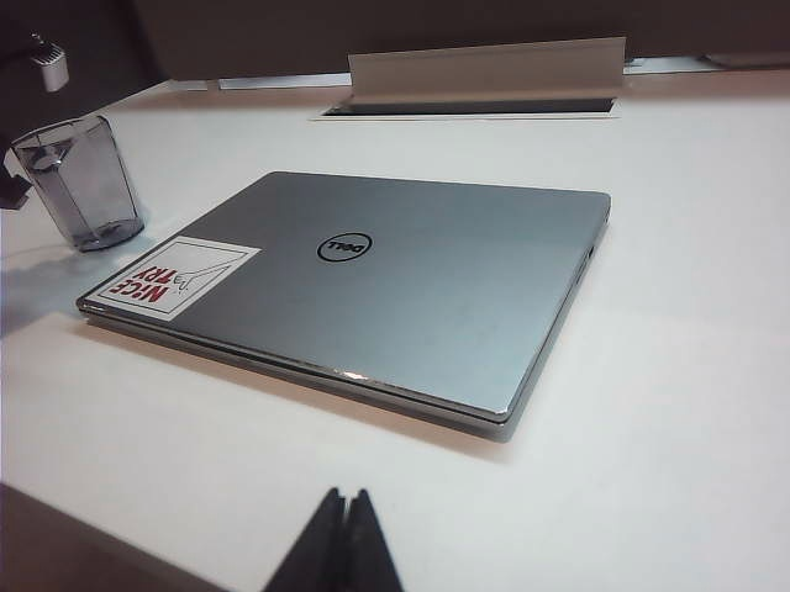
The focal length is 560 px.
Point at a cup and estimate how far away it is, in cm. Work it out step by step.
Pixel: (80, 185)
Opposite edges: (55, 125), (106, 248)
Size in the image = √((106 − 55)² + (248 − 125)²) = 133 px
Real size ≈ 11.3 cm
Distance = focal length × real size / size in the image = 560 × 11.3 / 133 = 47.6 cm
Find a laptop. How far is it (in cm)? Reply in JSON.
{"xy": [395, 284], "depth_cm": 35.4}
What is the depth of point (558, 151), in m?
0.54
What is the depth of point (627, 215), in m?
0.42
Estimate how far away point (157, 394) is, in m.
0.34
